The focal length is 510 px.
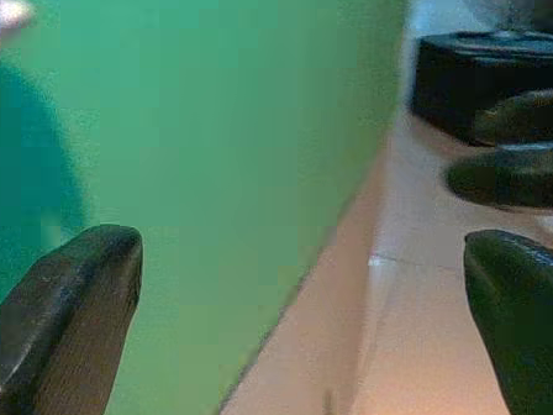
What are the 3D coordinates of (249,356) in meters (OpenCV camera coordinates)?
(-0.017, 0.096, 0.316)

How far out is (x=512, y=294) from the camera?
86 millimetres

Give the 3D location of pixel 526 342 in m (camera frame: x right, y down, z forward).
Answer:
(0.040, 0.022, 0.081)

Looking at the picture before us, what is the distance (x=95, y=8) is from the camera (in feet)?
0.429

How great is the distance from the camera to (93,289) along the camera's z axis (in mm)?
73

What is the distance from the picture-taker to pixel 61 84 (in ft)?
0.410

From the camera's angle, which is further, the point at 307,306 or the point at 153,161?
the point at 307,306

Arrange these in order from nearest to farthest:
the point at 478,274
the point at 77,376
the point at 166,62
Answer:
the point at 77,376, the point at 478,274, the point at 166,62

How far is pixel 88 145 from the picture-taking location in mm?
141

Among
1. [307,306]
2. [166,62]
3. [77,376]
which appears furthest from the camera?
[307,306]

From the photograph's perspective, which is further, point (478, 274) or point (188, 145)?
point (188, 145)

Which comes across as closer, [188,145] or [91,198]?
[91,198]

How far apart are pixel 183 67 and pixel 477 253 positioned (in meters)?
0.124

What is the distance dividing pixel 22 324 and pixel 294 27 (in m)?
0.239

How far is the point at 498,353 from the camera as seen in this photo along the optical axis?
90mm

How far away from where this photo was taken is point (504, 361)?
0.286 ft

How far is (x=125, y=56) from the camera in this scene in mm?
148

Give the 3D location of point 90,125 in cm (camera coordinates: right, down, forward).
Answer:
(-5.3, -2.3, 14.0)

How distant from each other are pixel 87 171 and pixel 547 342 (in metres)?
0.121

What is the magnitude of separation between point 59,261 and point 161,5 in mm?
112

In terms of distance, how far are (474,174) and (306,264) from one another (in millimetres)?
210

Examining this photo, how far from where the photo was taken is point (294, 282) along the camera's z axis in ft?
1.238
